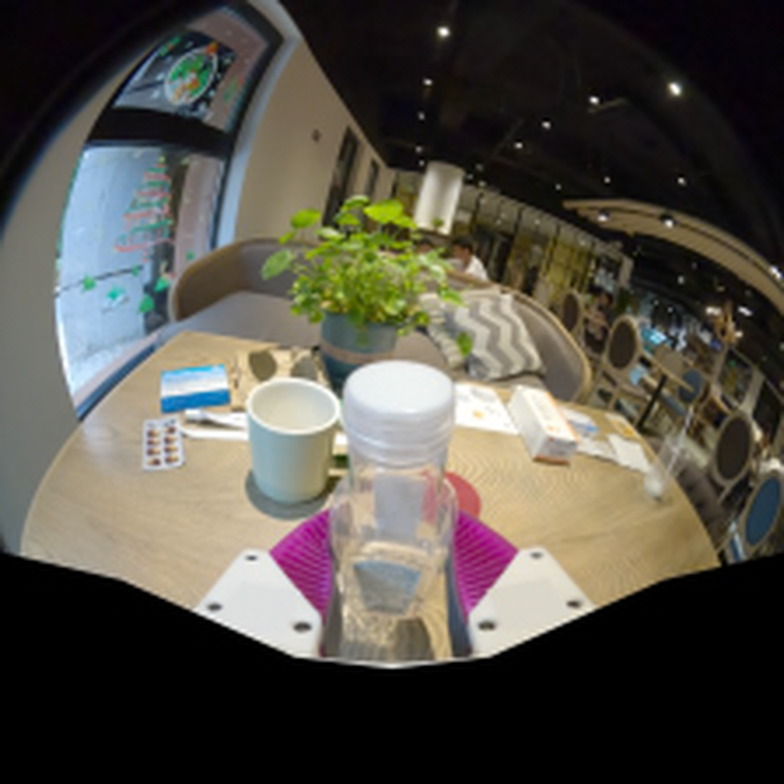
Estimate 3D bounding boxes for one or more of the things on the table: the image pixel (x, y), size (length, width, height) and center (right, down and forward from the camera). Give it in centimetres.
- white cup: [292, 425], [8.5, 8.2, 9.6], [-9.9, 5.1, 28.4] cm

